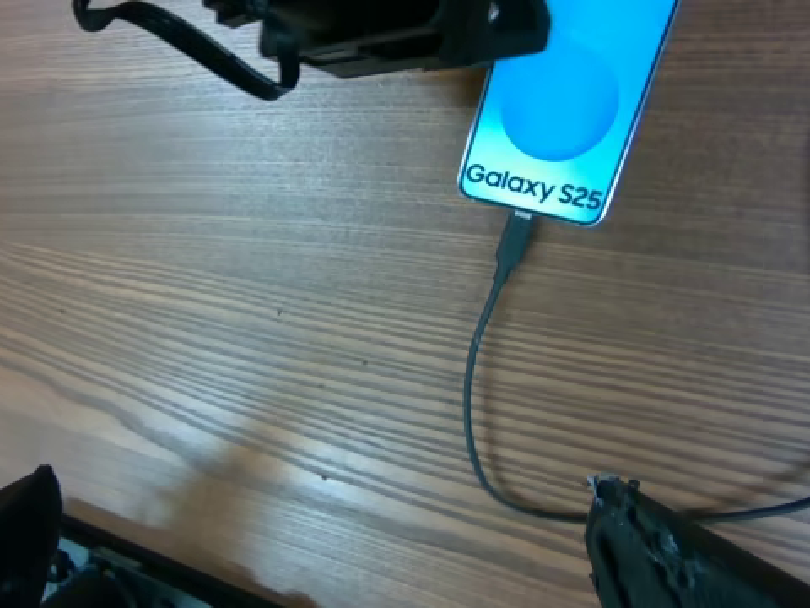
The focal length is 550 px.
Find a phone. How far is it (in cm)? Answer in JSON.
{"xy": [564, 93], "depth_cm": 25.6}
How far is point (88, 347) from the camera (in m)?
0.429
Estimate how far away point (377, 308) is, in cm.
31.9
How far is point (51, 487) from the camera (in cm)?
9.2
